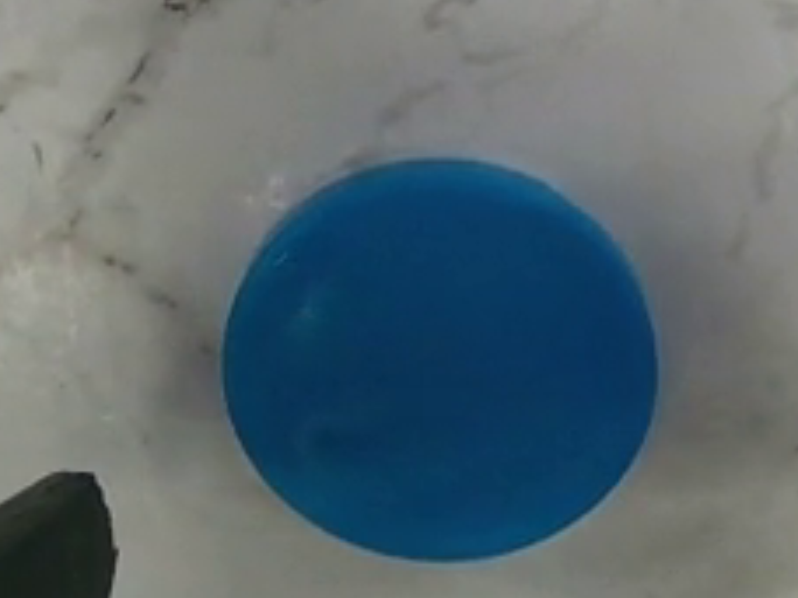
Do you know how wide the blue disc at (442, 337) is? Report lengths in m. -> 0.049
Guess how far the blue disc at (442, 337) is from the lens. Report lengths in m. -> 0.157
